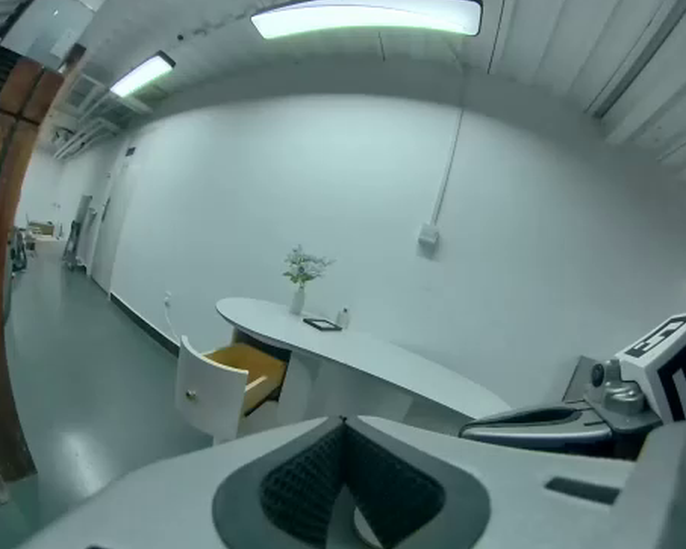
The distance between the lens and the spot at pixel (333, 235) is 1.26 m.
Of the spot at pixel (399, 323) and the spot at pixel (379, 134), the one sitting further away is the spot at pixel (379, 134).
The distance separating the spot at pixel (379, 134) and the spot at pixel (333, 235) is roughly 0.68 m.
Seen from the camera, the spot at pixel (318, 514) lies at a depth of 0.07 m.
